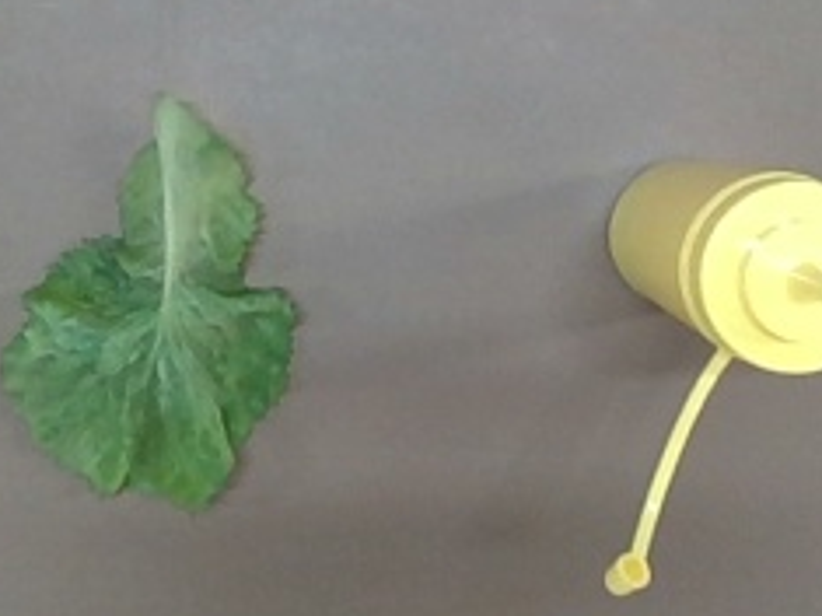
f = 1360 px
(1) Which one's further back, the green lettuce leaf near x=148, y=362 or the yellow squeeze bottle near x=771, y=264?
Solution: The green lettuce leaf.
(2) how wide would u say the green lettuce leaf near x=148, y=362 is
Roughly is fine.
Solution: 110 millimeters.
